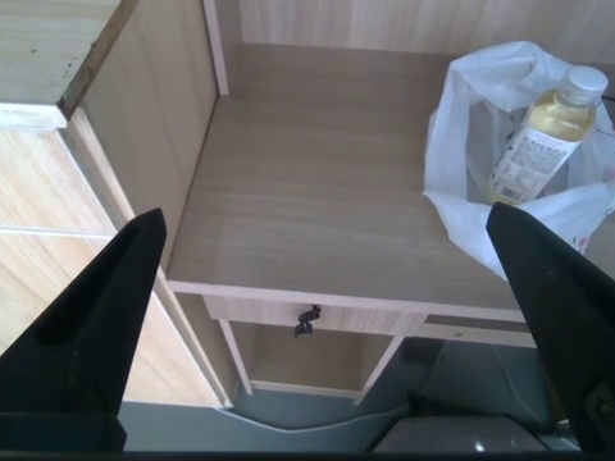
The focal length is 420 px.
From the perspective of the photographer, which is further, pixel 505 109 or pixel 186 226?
pixel 505 109

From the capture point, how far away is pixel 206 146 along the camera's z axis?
607 millimetres

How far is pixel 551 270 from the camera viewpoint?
0.333 ft

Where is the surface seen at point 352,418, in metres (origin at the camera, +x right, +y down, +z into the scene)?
(0.114, 0.475, 1.078)

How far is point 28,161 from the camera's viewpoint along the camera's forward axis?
306 mm

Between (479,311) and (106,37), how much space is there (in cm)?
45.4

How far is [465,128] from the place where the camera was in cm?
58.7

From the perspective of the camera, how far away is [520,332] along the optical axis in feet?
1.89

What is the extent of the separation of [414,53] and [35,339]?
78.9cm

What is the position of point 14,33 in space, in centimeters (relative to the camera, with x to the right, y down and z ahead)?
(-21.6, -14.6, 30.6)

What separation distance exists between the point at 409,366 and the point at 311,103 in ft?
2.60

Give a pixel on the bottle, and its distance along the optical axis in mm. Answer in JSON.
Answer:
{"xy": [543, 122], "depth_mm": 470}

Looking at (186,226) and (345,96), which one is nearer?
(186,226)

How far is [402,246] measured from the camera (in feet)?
1.72

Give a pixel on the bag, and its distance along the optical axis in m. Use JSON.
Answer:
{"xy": [459, 213], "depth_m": 0.457}

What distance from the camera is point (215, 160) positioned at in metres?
0.59

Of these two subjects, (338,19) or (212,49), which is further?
(338,19)

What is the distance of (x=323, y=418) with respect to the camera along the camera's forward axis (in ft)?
3.53

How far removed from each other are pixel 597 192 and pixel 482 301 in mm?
159
